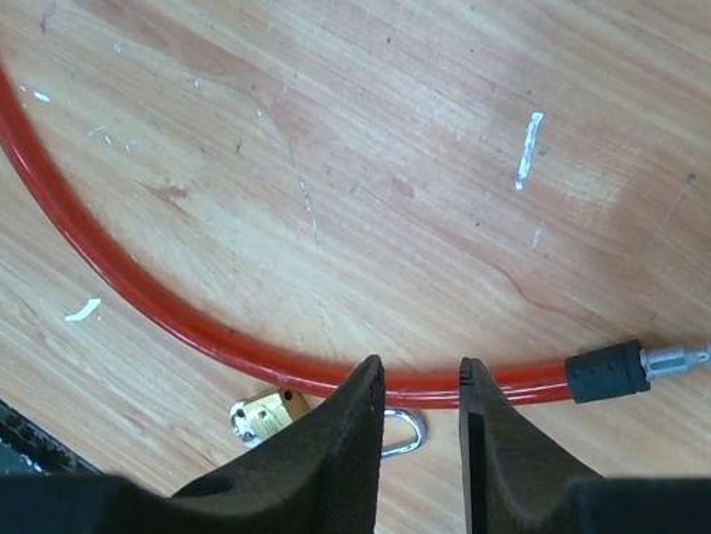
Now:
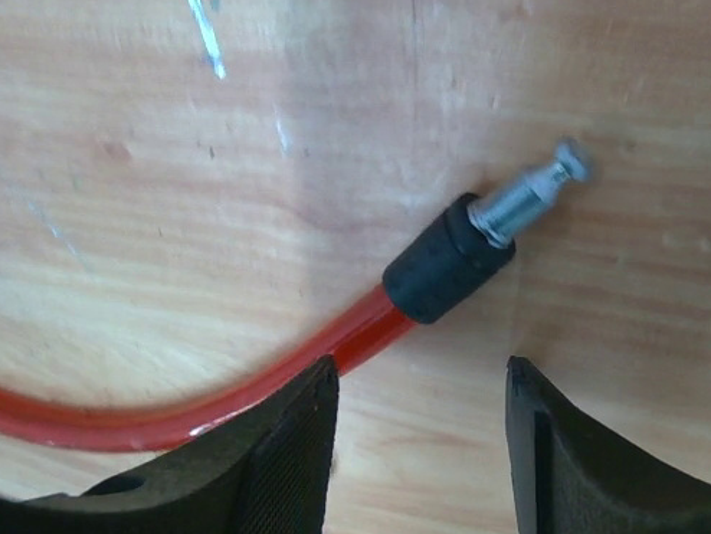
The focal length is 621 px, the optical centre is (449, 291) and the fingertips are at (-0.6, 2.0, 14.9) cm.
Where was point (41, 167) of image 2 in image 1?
[332, 167]
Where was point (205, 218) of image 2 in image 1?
[443, 255]
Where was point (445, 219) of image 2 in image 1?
[624, 350]
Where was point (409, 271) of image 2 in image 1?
[589, 373]
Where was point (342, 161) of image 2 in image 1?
[566, 270]
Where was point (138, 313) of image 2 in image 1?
[338, 285]
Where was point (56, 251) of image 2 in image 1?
[300, 220]
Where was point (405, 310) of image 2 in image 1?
[572, 391]
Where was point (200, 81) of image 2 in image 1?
[501, 184]
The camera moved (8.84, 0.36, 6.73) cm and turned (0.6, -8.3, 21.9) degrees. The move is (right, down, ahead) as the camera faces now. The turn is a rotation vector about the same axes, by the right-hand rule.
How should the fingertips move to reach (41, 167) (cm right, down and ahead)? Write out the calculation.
In image 1: (332, 167)
Lens distortion: small
Without the rotation = (332, 167) rotated by (-0.6, 8.3, -21.9) degrees = (386, 211)
Disparity in x = 386 - 41 = 345 px
Pixels from centre = 386 - 449 = -63 px
Depth = (focal length × move right - pixels from centre × move ahead) / disparity = (621 × 8.84 - (-63) × 6.73) / 345 = (5489.64 - (-423.99)) / 345 = 5913.63 / 345 = 17.1 cm
Right of the camera ≈ -11.4 cm
Down from the camera ≈ -3.4 cm
Offset = (right, down, depth) - fingertips = (-11.4, -3.4, 17.1) - (-0.6, 2.0, 14.9) = (-10.8, -5.4, 2.2) cm
Between the fingers? no
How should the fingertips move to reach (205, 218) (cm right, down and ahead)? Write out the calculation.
In image 1: (443, 255)
Lens distortion: small
Without the rotation = (443, 255) rotated by (-0.6, 8.3, -21.9) degrees = (519, 249)
Disparity in x = 519 - 205 = 314 px
Pixels from centre = 519 - 449 = 70 px
Depth = (focal length × move right - pixels from centre × move ahead) / disparity = (621 × 8.84 - 70 × 6.73) / 314 = (5489.64 - 471.1) / 314 = 5018.54 / 314 = 16.0 cm
Right of the camera = (x - centre x) × depth / focal length = (205 - 449) × 16.0 / 621 = -6.3 cm
Down from the camera = (y - centre y) × depth / focal length = (218 - 291) × 16.0 / 621 = -1.9 cm
Offset = (right, down, depth) - fingertips = (-6.3, -1.9, 16.0) - (-0.6, 2.0, 14.9) = (-5.7, -3.9, 1.1) cm
Between the fingers? no
